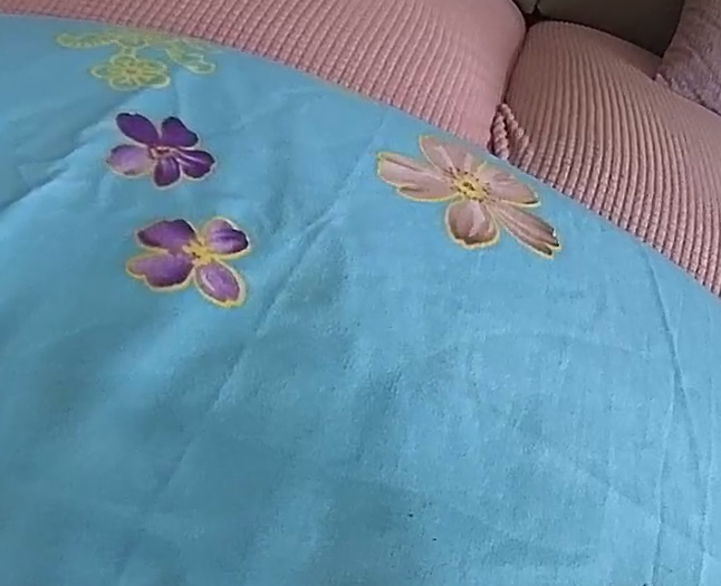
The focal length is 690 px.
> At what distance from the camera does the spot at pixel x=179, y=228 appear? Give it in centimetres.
~23.5 cm
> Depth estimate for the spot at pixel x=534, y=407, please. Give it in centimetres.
~23.6 cm
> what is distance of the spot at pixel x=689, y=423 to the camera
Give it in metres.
~0.267 m
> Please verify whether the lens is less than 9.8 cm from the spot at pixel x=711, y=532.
nope
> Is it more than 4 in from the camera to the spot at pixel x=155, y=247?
yep
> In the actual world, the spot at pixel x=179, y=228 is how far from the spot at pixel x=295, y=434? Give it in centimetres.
~8.9 cm
